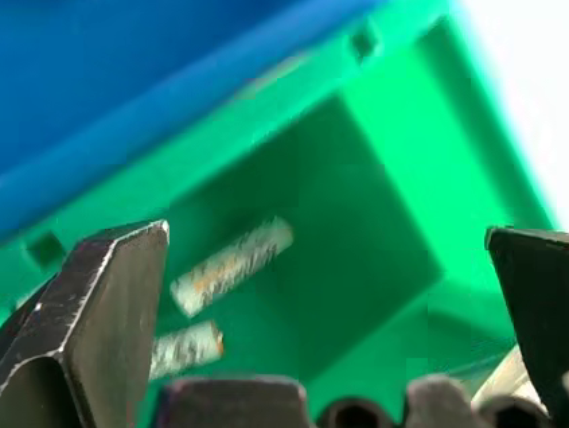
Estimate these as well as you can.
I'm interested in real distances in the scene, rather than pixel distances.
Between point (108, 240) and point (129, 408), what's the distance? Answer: 0.025 metres
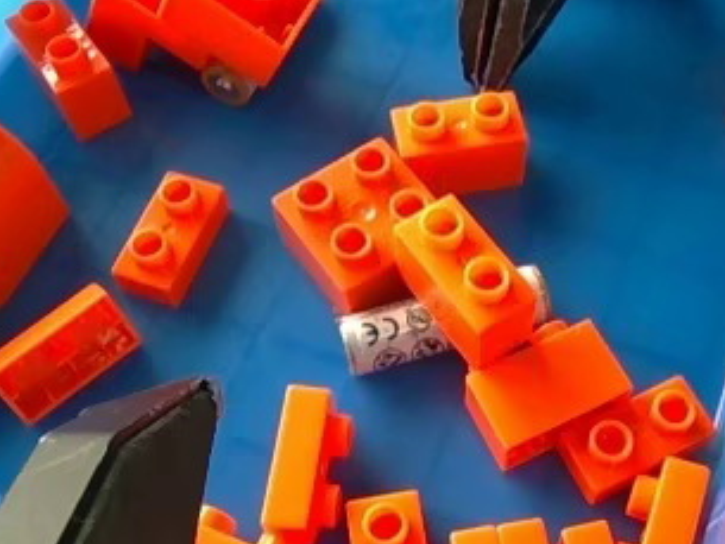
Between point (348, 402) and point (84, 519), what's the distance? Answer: 0.129 metres
